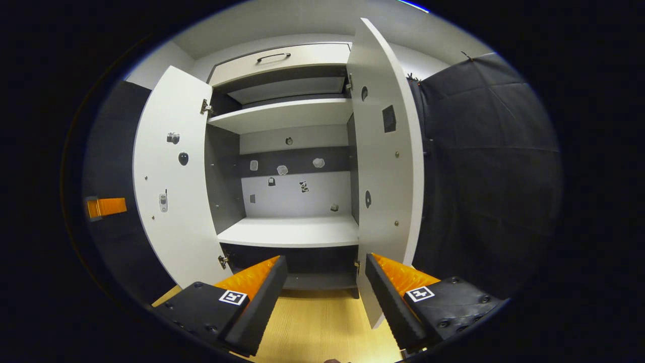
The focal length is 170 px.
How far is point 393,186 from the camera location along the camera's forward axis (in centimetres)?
19.8

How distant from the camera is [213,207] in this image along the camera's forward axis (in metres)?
0.455

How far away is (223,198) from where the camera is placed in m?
0.524

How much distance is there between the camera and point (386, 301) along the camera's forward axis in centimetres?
7.5

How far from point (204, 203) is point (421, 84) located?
127.5 cm

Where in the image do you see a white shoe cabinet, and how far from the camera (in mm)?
(292, 232), 514 mm

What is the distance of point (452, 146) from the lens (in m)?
0.608

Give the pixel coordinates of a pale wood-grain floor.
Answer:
(322,327)

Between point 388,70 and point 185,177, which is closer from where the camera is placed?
point 388,70

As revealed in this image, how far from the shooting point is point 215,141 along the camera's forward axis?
0.469 metres

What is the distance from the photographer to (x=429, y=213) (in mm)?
771

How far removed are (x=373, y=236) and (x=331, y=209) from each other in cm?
39.0

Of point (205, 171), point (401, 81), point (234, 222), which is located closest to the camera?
point (401, 81)

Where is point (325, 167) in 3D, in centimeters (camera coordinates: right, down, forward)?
(0.9, -8.2, 65.1)

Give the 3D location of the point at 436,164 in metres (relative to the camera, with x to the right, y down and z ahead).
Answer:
(0.618, -0.132, 0.719)

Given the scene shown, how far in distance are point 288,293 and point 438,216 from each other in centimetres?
87.7

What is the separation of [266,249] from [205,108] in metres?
0.710

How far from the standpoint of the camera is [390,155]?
0.198 m

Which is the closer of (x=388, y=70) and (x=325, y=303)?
(x=388, y=70)
